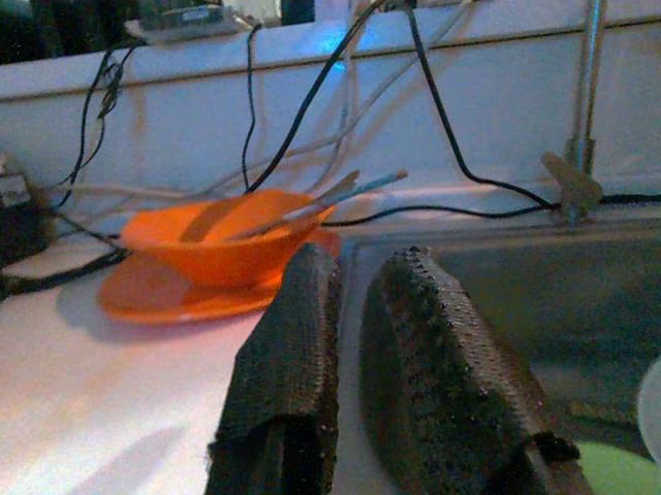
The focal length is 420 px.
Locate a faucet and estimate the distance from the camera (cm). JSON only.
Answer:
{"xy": [584, 93], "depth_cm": 42.7}

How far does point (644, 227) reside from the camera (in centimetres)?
43.4

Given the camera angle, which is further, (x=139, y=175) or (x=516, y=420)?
(x=139, y=175)

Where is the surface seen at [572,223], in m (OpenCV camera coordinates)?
(0.264, -0.021, 0.455)

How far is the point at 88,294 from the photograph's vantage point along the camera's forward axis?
1.317 ft

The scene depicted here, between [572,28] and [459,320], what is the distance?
494 mm

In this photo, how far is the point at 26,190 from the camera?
1.798 feet

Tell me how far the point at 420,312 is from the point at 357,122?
44.6 cm

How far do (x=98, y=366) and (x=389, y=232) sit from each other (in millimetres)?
321

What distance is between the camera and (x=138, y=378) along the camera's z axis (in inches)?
10.32

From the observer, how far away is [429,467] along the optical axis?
67 mm

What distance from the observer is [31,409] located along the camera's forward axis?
245 mm

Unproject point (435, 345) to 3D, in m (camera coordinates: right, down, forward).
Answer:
(0.018, 0.018, 0.071)

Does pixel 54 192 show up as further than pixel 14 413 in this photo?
Yes

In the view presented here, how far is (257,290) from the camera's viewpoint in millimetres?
360

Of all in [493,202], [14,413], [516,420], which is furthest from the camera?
[493,202]

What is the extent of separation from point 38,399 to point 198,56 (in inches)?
15.19

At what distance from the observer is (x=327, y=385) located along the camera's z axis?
6.2cm
